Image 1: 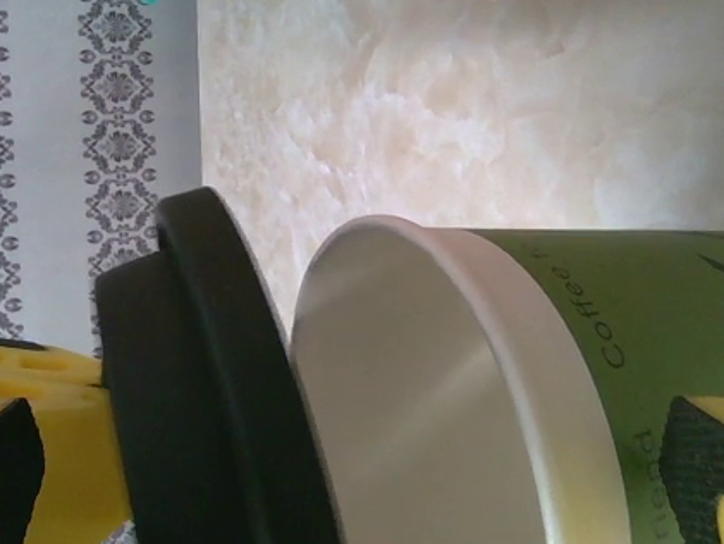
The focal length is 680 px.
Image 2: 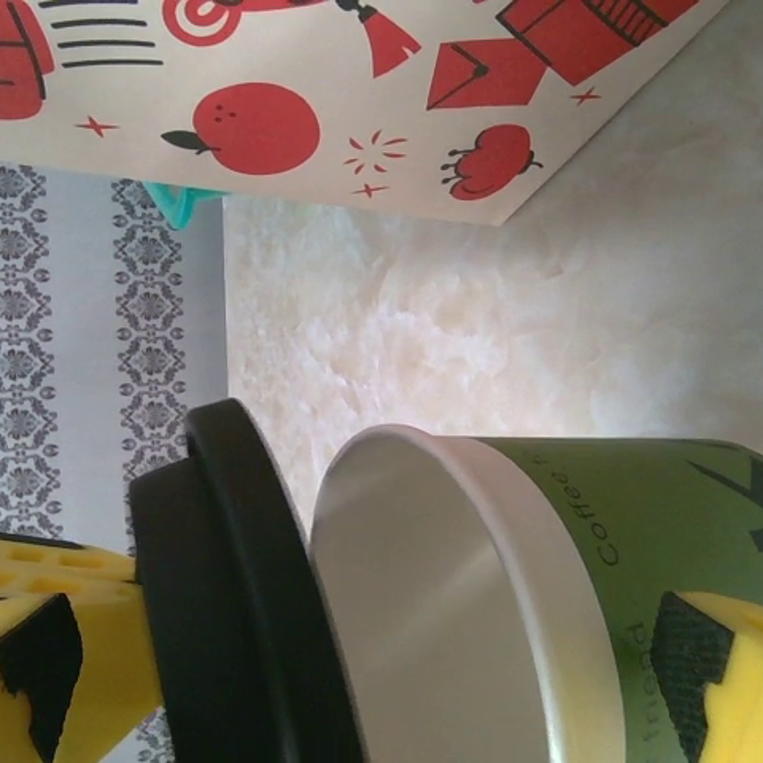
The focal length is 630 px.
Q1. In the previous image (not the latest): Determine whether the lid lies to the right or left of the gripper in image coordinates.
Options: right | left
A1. left

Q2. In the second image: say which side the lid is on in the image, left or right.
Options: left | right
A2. left

